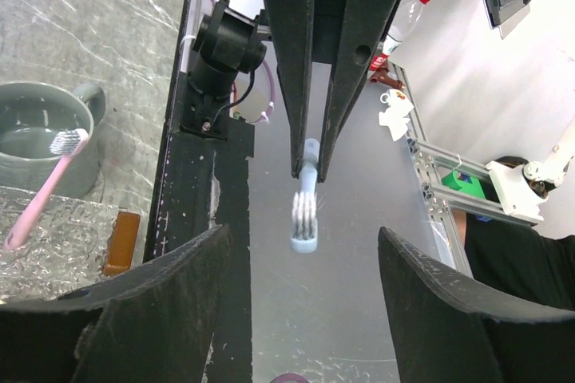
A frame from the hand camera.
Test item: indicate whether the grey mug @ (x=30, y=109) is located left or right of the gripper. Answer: left
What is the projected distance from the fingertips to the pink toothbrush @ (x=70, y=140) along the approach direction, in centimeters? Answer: approx. 8.5 centimeters
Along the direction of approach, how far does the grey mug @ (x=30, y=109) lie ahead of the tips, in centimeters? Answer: approx. 20.0 centimeters
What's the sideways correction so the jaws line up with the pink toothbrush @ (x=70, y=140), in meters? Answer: left: 0.155 meters
